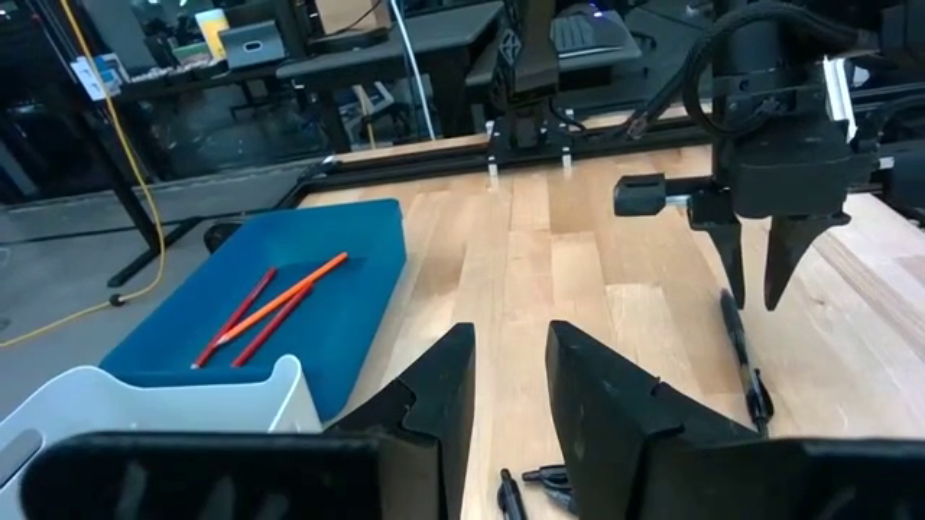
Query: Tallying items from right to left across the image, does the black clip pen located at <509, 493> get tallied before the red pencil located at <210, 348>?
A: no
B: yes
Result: B
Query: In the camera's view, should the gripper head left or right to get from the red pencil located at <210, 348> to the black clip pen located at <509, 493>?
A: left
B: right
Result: B
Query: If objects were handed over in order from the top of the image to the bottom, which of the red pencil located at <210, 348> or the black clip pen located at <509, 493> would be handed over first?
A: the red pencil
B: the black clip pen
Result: A
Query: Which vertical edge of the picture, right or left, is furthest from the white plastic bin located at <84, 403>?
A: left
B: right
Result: B
